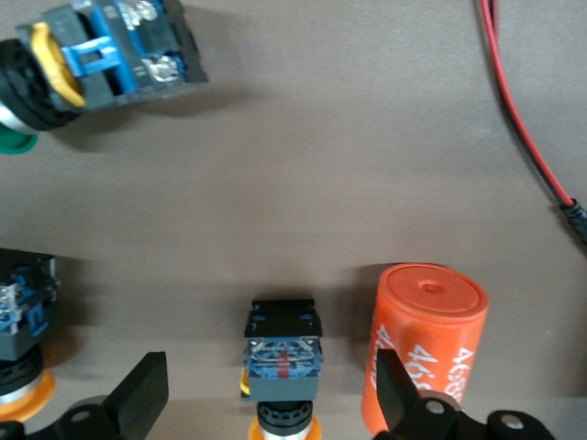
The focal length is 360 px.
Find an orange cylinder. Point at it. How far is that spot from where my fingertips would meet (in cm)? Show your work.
Where the fingertips would meet: pixel (274, 358), depth ≈ 16.4 cm
Orange cylinder: pixel (431, 307), depth ≈ 14.5 cm
Ahead = object depth − fingertip depth = 14.5 − 16.4 = -1.9 cm
Right of the fingertips ≈ 6.6 cm
Down from the fingertips ≈ -2.8 cm
Total distance = √(ahead² + right² + down²) = √((-1.9)² + 6.6² + (-2.8)²) = 7.4 cm
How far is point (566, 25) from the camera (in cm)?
13.6
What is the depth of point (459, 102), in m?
0.15
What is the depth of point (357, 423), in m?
0.22
